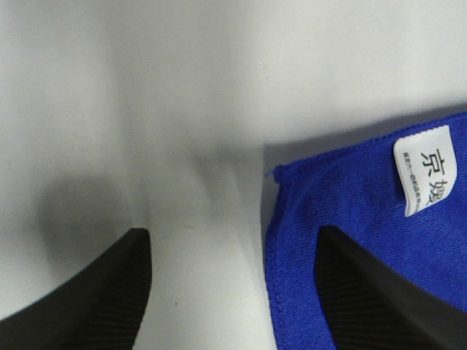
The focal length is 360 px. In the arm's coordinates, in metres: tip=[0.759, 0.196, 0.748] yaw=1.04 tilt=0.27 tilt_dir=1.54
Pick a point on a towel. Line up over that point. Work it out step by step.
Towel: at (343, 219)
Where the gripper would land: (219, 229)
Offset right in the image ≈ 0.049 m
Offset up in the image ≈ 0.003 m
Image right, in the arm's axes = (cos(yaw), sin(yaw)) = (cos(1.04), sin(1.04)) = (0.506, 0.862)
Image up, in the arm's axes = (-sin(yaw), cos(yaw)) = (-0.862, 0.506)
Move = offset right * image right + offset up * image up = 0.049 * (0.506, 0.862) + 0.003 * (-0.862, 0.506) = (0.022, 0.044) m
Target = tip + move = (0.759, 0.196) + (0.022, 0.044) = (0.781, 0.240) m
Distance to move = sqrt(0.022^2 + 0.044^2) = 0.049 m
Lined up before the move (within 0.02 m)? 0.049 >= 0.02, so no
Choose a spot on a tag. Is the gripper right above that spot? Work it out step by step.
Tag: at (427, 170)
Where the gripper would land: (219, 229)
Offset right in the image ≈ 0.079 m
Offset up in the image ≈ 0.024 m
Image right, in the arm's axes = (cos(yaw), sin(yaw)) = (cos(1.04), sin(1.04)) = (0.506, 0.862)
Image up, in the arm's axes = (-sin(yaw), cos(yaw)) = (-0.862, 0.506)
Move = offset right * image right + offset up * image up = 0.079 * (0.506, 0.862) + 0.024 * (-0.862, 0.506) = (0.019, 0.080) m
Target = tip + move = (0.759, 0.196) + (0.019, 0.080) = (0.778, 0.276) m
Distance to move = sqrt(0.019^2 + 0.080^2) = 0.082 m
Lined up (within 0.02 m)? 0.082 >= 0.02, so no
